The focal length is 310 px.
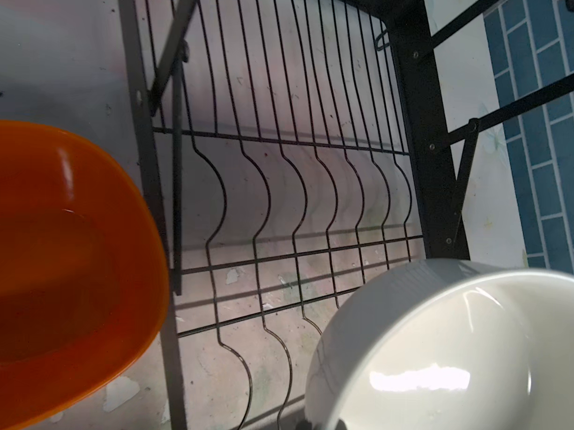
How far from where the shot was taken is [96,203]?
19.8cm

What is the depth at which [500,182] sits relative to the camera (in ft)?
1.672

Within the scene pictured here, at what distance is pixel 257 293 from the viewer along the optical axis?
0.819 ft

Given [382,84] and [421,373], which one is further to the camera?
[382,84]

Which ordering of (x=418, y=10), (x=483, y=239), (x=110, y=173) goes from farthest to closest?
(x=483, y=239), (x=418, y=10), (x=110, y=173)

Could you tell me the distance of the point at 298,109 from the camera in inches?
11.81

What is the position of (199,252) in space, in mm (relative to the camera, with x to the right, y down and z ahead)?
(-63, 27, 236)

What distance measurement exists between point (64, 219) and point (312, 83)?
229mm

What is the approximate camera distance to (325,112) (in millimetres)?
319

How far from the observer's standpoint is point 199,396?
0.219 metres

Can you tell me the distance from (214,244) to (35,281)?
10.3 centimetres

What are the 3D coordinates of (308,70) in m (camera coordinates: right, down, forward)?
(0.023, -0.129, 0.318)

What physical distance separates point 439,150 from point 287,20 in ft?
0.621

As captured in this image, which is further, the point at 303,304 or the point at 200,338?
the point at 303,304

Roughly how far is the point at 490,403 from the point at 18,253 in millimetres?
256

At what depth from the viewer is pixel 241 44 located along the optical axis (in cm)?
28.4

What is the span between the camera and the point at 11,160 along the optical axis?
0.161m

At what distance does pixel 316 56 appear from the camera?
0.327m

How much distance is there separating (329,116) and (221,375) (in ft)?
0.783

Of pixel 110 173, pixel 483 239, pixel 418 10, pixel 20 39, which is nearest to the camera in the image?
pixel 110 173

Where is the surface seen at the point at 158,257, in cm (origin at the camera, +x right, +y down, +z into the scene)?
(-6.2, 2.0, 16.1)

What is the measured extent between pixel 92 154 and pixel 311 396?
144mm

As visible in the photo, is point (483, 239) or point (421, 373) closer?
point (421, 373)
